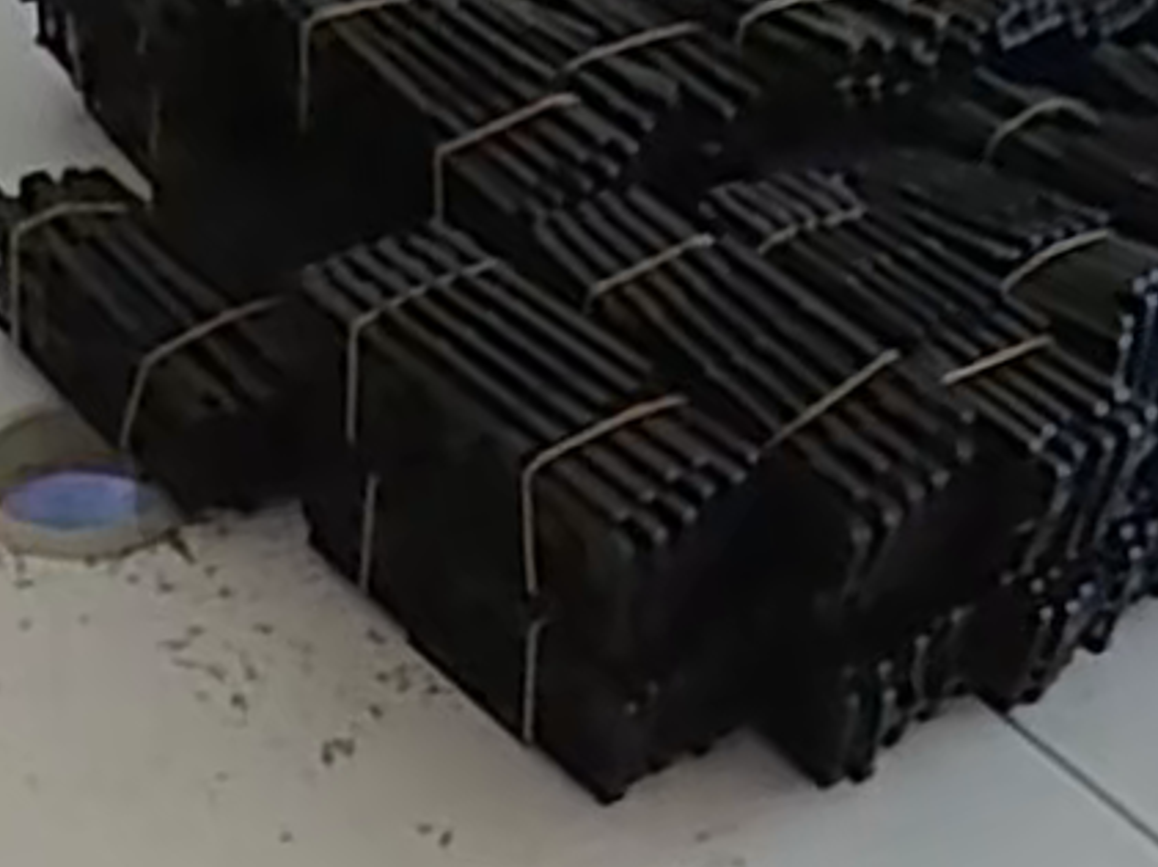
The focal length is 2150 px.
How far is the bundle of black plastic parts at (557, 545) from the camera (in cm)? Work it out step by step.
Edge pixels: (299, 309), (750, 691)
Real size ≈ 14.6 cm
Size in the image = √((750 - 299)² + (691 - 309)²) = 591 px
Depth = focal length × real size / size in the image = 2150 × 14.6 / 591 = 53.1 cm
